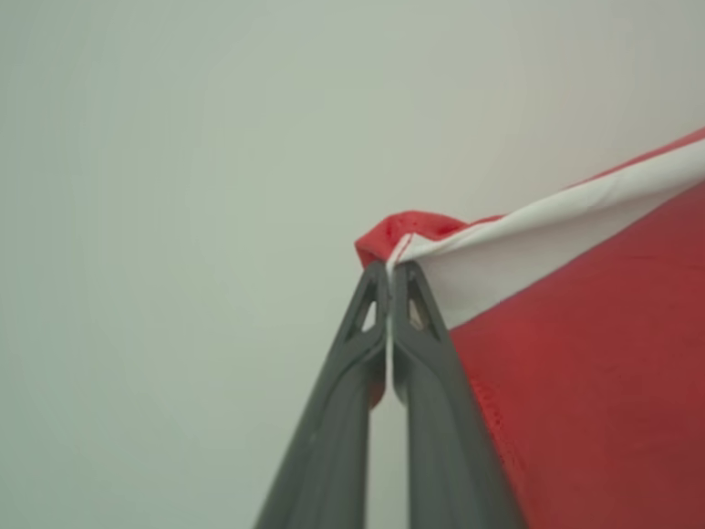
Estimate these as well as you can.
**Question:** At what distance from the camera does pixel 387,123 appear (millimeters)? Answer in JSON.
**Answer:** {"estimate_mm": 318}

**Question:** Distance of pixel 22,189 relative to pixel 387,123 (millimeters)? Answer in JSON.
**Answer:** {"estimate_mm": 265}

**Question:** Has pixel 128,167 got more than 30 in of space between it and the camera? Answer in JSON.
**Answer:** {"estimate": false}

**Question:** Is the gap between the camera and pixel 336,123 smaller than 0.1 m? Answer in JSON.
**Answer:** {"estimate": false}

